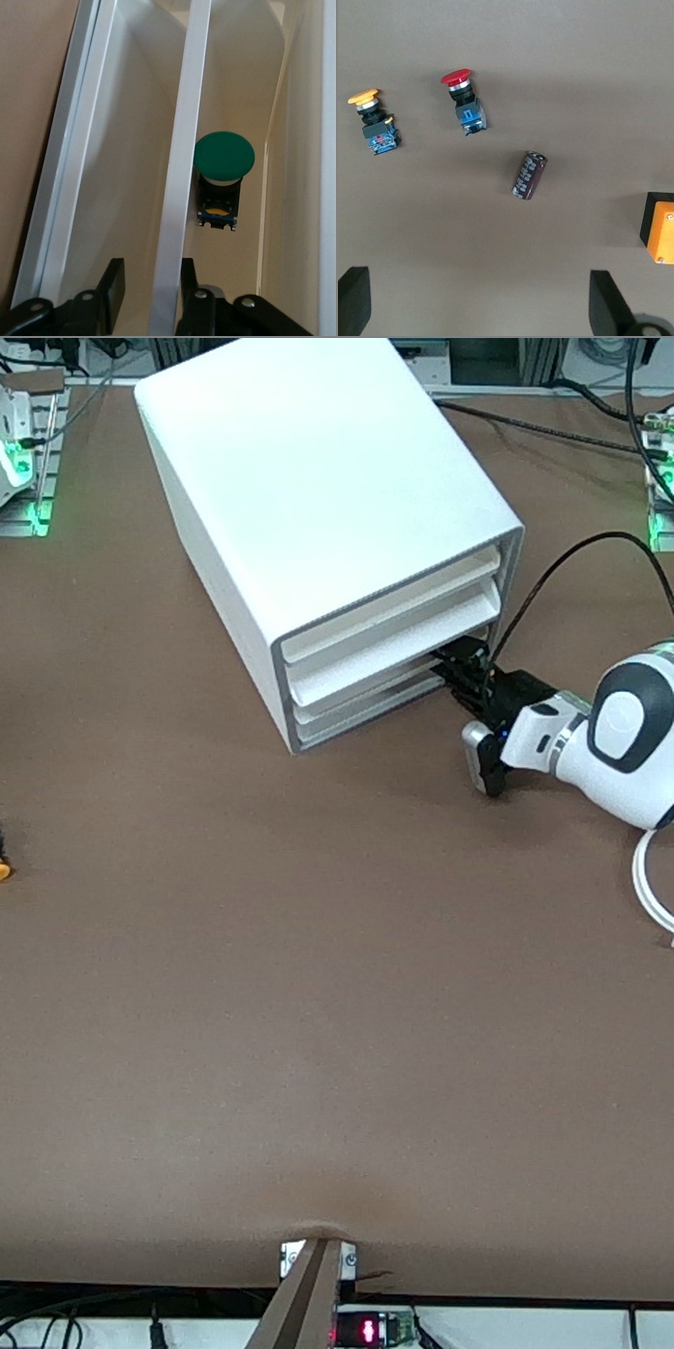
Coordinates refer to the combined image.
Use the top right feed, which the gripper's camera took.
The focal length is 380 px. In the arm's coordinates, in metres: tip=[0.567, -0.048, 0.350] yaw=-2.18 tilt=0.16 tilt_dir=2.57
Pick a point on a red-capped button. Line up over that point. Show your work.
Red-capped button: at (462, 102)
Spot straight below the gripper: (495, 116)
Gap right in the picture ≈ -0.040 m
Gap up in the picture ≈ 0.024 m
Picture right, in the arm's axes = (cos(yaw), sin(yaw)) = (cos(-2.18), sin(-2.18)) = (-0.572, -0.820)
Picture up, in the arm's axes = (-sin(yaw), cos(yaw)) = (0.820, -0.572)
Move = gap right × picture right + gap up × picture up = -0.040 × (-0.572, -0.820) + 0.024 × (0.820, -0.572) = (0.043, 0.019) m
Goal = tip + move = (0.567, -0.048) + (0.043, 0.019) = (0.610, -0.029) m
Length of the move = √(0.043² + 0.019²) = 0.047 m
Already lined up (within 0.02 m)? 0.047 ≥ 0.02, so no
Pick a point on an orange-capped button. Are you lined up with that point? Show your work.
Orange-capped button: at (373, 123)
Spot straight below the gripper: (495, 116)
Gap right in the picture ≈ -0.156 m
Gap up in the picture ≈ -0.002 m
Picture right, in the arm's axes = (cos(yaw), sin(yaw)) = (cos(-2.18), sin(-2.18)) = (-0.572, -0.820)
Picture up, in the arm's axes = (-sin(yaw), cos(yaw)) = (0.820, -0.572)
Move = gap right × picture right + gap up × picture up = -0.156 × (-0.572, -0.820) + (-0.002) × (0.820, -0.572) = (0.088, 0.129) m
Goal = tip + move = (0.567, -0.048) + (0.088, 0.129) = (0.655, 0.081) m
Length of the move = √(0.088² + 0.129²) = 0.156 m
Lined up (within 0.02 m)? 0.156 ≥ 0.02, so no
